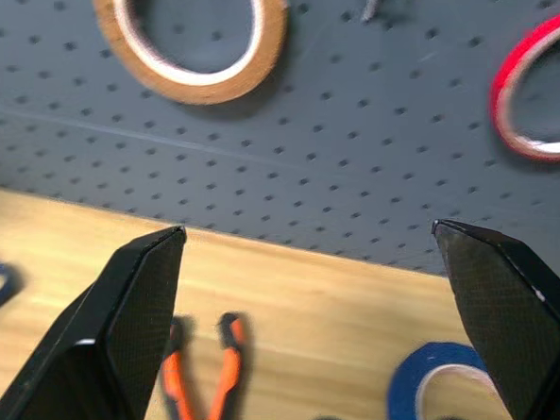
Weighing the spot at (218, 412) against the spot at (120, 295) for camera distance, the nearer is the spot at (120, 295).
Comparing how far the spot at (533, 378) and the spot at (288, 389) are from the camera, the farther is the spot at (288, 389).
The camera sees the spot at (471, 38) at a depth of 20.4 cm.
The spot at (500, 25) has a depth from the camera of 19.8 cm.
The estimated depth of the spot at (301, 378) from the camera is 25.7 cm.
